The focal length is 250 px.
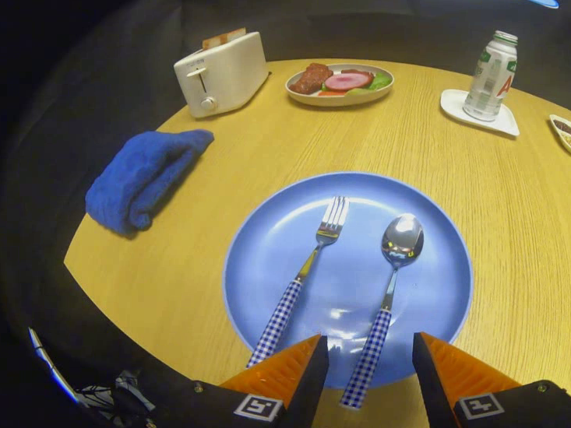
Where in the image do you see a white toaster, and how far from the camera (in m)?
(220,73), 0.343 m

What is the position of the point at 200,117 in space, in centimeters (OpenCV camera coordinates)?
(-18.7, -21.4, 44.3)

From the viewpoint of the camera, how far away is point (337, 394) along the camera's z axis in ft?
0.458

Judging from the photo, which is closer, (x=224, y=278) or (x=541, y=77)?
(x=224, y=278)

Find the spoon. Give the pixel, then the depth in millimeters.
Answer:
(384, 301), 167 millimeters

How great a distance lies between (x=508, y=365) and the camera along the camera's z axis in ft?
0.327

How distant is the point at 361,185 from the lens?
22.9 cm

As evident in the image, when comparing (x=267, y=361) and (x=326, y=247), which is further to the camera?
(x=326, y=247)

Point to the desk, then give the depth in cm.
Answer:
(531, 219), 16.4 cm

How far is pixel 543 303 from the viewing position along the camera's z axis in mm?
114

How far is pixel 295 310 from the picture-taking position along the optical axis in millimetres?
187

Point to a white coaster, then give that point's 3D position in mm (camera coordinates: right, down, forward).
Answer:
(505, 122), at (325, -184, 257)

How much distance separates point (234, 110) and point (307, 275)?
38.2cm

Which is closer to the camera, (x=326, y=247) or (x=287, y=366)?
(x=287, y=366)

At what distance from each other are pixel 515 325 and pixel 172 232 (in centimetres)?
37.8

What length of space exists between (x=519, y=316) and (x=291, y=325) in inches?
7.62

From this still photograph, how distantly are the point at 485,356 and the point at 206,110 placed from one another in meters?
0.555

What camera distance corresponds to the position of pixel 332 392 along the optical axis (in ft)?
0.467

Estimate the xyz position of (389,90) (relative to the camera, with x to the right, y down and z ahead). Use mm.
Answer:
(148, -239, 342)

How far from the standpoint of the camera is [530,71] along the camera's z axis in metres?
0.265

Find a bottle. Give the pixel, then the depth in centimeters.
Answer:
[491, 75], 21.0 centimeters

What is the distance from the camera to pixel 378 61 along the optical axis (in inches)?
19.05

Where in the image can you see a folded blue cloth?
(142,177)
